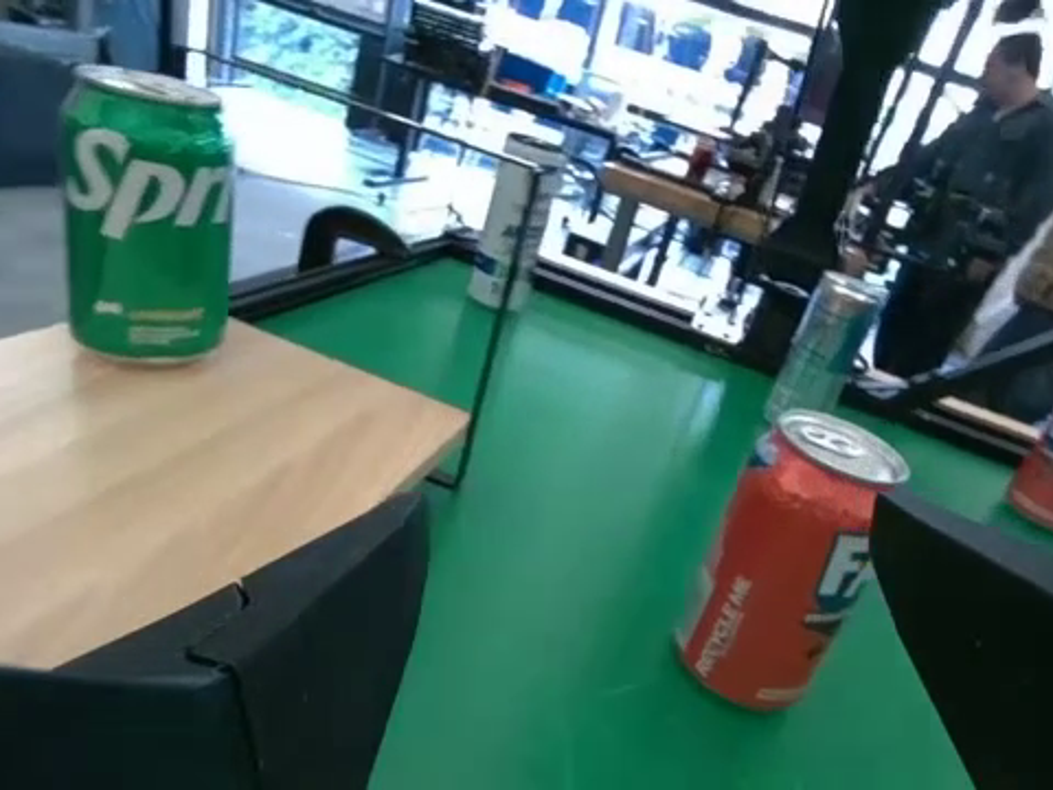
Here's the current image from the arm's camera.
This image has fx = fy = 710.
A list of the two items meant to run from left to right was accidentally written right to left. Which item heads that mistaken list, the green Sprite can near (148,150) or the silver can near (845,303)?
the silver can
A robot must accept the correct claim about distance to the camera. Which does it accept: the green Sprite can near (148,150) is nearer or the silver can near (845,303) is nearer?
the green Sprite can is nearer
If something struck the silver can near (845,303) on its left as seen in the photo, would the silver can near (845,303) move toward the edge or the middle of the frame?
the edge
If the green Sprite can near (148,150) tows the red can near (786,571) behind it, which way is the pair heading in the image, left or right?
left
